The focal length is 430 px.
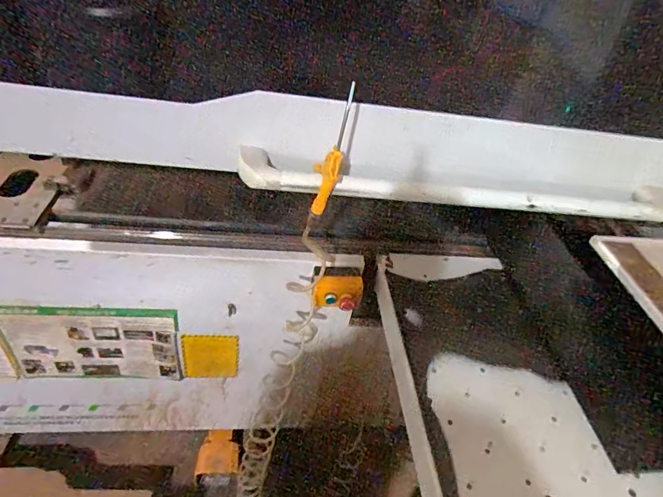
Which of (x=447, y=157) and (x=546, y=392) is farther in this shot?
(x=447, y=157)

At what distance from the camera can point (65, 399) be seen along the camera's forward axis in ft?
4.099

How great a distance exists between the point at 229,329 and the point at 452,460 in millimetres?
687

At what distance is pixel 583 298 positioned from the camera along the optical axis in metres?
0.986

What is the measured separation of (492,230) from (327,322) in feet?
1.643

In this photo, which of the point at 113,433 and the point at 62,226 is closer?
the point at 62,226

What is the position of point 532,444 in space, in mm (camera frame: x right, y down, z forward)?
(338, 330, 724)

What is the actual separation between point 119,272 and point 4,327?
0.330 metres

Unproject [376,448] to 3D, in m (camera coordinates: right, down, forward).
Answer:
(0.151, 0.665, 1.445)

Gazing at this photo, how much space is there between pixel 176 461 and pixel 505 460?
3.883 feet

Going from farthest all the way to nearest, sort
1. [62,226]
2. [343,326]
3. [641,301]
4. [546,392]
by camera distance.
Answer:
[343,326], [62,226], [641,301], [546,392]

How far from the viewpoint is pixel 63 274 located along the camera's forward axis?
3.183 feet

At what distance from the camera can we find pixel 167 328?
1.115m

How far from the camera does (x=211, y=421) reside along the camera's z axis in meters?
1.403

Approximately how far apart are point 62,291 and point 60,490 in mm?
774

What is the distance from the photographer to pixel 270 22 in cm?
88.4

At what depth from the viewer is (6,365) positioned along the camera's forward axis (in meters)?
1.173

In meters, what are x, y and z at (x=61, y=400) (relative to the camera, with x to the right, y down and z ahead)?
(-0.765, 0.432, 1.253)

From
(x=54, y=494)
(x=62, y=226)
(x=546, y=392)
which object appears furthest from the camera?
(x=54, y=494)

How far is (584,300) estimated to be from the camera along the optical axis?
38.72 inches

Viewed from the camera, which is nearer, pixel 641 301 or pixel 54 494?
pixel 641 301

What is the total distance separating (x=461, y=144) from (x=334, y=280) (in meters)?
0.550

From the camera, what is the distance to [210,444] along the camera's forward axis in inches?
58.02
